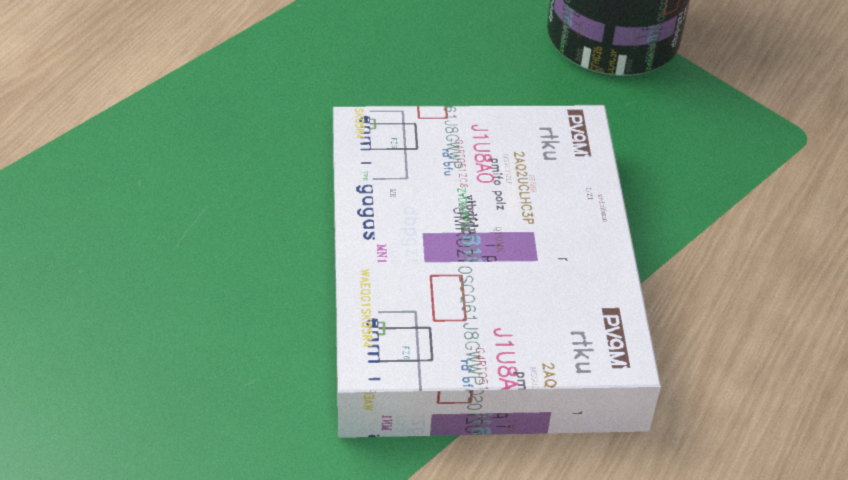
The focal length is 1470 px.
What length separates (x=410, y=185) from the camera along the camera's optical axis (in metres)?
0.685

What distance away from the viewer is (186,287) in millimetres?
682

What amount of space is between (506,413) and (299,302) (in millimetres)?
117

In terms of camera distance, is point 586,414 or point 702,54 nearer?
point 586,414

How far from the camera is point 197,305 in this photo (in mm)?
675

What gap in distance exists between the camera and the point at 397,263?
652 mm

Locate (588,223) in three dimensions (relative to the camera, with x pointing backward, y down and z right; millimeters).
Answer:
(-674, -8, 75)

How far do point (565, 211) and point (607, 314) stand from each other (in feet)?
0.205

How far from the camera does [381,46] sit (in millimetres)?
803

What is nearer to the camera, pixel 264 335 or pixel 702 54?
pixel 264 335

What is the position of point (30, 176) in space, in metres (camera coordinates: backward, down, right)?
(-0.726, -0.031, -0.194)

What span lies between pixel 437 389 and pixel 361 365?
0.033 m

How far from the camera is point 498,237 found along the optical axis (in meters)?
0.665

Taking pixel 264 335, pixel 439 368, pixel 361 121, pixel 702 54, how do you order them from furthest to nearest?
pixel 702 54 > pixel 361 121 > pixel 264 335 > pixel 439 368

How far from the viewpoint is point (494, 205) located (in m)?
0.679

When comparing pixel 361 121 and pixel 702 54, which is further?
pixel 702 54

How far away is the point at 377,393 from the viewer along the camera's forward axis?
60.6cm

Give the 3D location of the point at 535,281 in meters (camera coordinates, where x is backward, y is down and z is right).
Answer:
(-0.649, 0.018, 0.049)

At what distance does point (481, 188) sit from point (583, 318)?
8.7 centimetres

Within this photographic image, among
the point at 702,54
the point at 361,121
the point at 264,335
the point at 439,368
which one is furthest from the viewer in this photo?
the point at 702,54

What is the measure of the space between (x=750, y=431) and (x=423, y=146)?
0.201 m

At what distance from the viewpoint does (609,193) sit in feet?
2.254

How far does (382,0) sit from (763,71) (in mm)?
214
